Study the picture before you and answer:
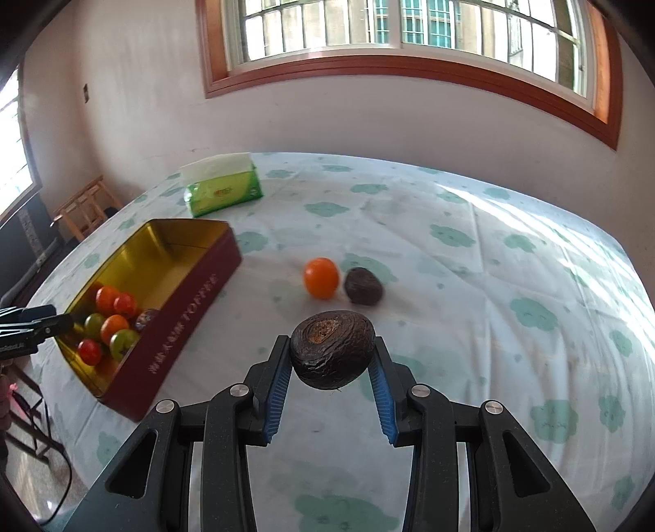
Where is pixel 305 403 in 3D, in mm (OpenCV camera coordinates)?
(-17, 94, 172)

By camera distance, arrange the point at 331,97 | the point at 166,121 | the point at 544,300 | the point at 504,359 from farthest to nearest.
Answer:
the point at 166,121
the point at 331,97
the point at 544,300
the point at 504,359

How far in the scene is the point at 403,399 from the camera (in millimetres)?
72

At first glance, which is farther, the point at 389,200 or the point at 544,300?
the point at 389,200

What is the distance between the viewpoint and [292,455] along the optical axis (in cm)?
14.2

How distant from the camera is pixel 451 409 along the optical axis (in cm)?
6.5

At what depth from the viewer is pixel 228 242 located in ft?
0.862

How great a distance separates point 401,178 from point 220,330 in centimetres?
41.5

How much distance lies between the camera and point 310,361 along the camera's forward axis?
0.325 ft

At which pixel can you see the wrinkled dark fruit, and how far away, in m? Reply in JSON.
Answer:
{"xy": [333, 348], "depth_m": 0.099}

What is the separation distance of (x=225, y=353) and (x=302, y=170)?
0.420m

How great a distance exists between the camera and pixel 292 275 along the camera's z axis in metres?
0.272

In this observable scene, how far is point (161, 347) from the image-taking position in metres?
0.179

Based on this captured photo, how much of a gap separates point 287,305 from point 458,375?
0.551 ft

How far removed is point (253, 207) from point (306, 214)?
0.102 metres

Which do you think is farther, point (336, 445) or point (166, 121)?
point (166, 121)

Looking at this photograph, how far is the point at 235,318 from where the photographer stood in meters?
0.233

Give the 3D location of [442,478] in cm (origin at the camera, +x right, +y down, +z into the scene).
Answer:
(2.7, 4.7, 4.1)
